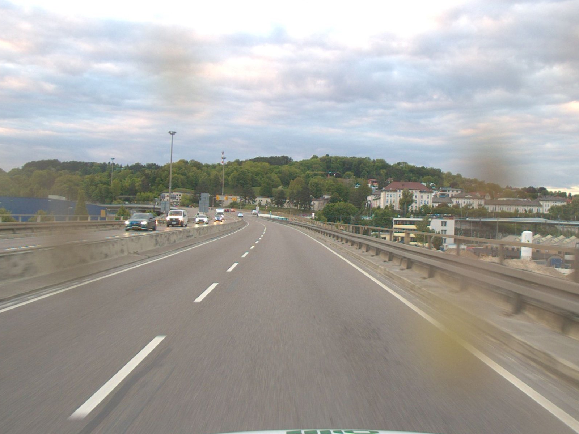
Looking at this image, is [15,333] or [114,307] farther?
[114,307]

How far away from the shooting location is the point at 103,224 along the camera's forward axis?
49.9 meters

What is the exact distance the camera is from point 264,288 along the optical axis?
1235cm

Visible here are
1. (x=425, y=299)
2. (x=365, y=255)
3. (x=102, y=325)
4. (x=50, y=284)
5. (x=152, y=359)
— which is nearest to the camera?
(x=152, y=359)

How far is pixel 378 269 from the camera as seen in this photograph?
16911mm

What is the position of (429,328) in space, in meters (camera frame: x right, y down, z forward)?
(1.92, 1.47, 7.97)

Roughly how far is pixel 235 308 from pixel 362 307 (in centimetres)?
216

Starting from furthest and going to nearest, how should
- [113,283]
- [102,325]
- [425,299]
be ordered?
[113,283] > [425,299] > [102,325]

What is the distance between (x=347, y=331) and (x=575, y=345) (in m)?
2.80

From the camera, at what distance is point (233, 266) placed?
17.9 m

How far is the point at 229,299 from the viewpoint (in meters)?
10.6

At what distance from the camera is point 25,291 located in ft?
36.4

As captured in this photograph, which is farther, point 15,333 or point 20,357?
point 15,333

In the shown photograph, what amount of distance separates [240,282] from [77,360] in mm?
7435

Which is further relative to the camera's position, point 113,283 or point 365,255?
point 365,255

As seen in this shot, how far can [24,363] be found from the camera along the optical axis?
20.0 ft

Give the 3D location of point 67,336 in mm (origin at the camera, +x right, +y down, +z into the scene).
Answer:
(-2731, 1408, 7257)

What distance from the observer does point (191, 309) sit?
9.65m

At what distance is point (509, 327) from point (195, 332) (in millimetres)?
3976

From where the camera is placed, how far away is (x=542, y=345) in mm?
6136

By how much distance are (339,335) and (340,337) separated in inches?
6.7

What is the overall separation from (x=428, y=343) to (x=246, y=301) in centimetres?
411

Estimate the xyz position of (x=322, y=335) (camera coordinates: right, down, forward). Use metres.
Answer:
(0.43, 1.46, 7.58)
